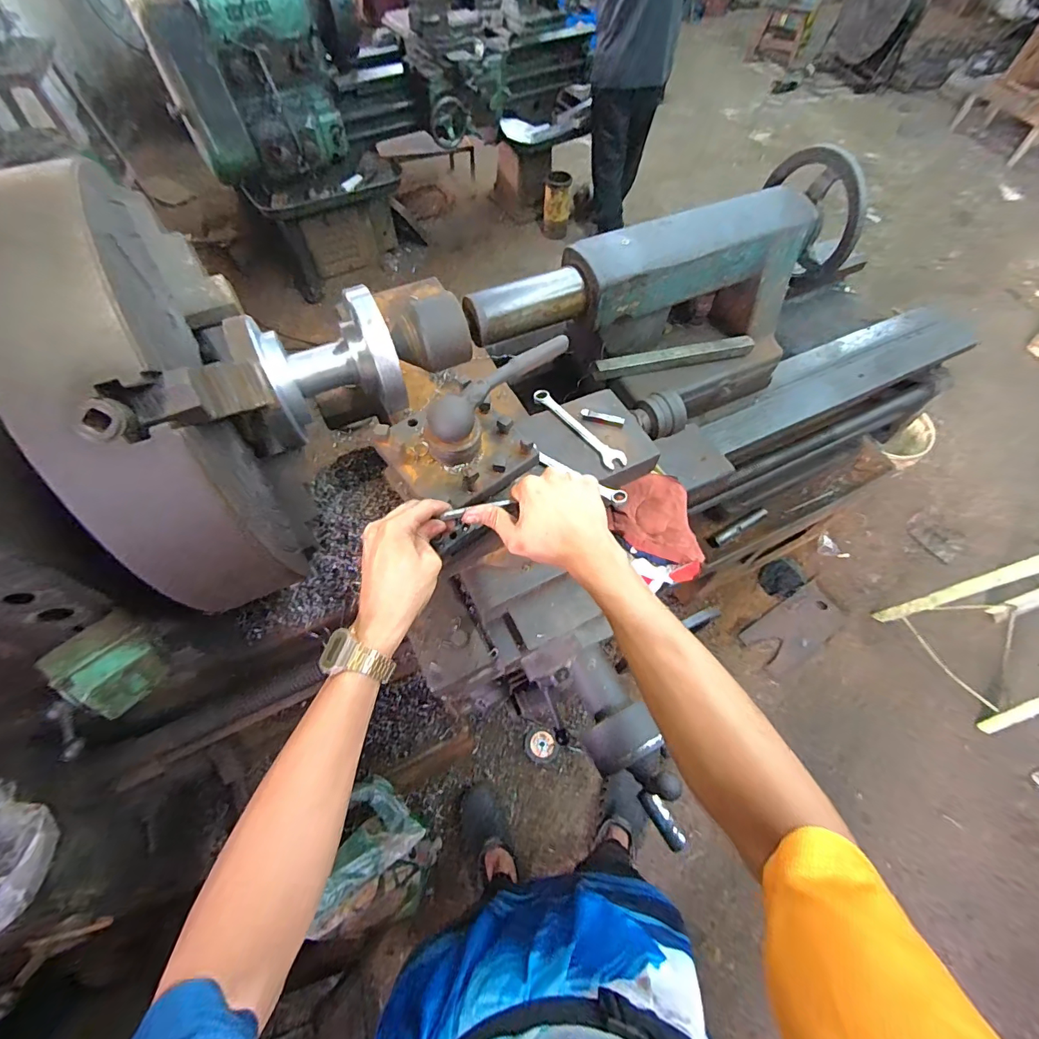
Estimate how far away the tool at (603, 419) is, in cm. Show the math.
Edges: (580, 413), (625, 422)
Physical size across the view ≈ 6.3 cm
Size in the image = √((625 − 580)² + (422 − 413)²) = 46 px
Focal length ≈ 470 px
Depth = focal length × physical size / size in the image = 470 × 6.3 / 46 = 64.4 cm
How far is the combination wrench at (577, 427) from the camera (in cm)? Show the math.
Edges: (533, 394), (624, 467)
Physical size across the view ≈ 16.1 cm
Size in the image = √((624 − 533)² + (467 − 394)²) = 117 px
Depth = focal length × physical size / size in the image = 470 × 16.1 / 117 = 64.7 cm
